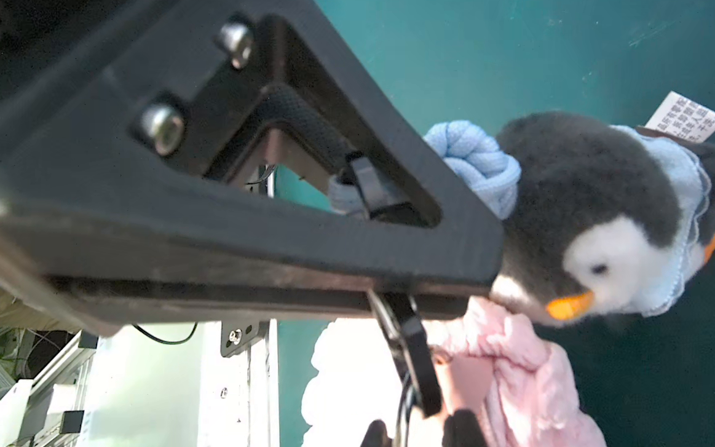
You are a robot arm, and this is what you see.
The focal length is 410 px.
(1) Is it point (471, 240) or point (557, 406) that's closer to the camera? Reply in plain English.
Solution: Point (471, 240), I think.
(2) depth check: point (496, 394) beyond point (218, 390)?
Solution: no
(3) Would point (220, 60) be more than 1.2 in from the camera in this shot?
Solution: yes
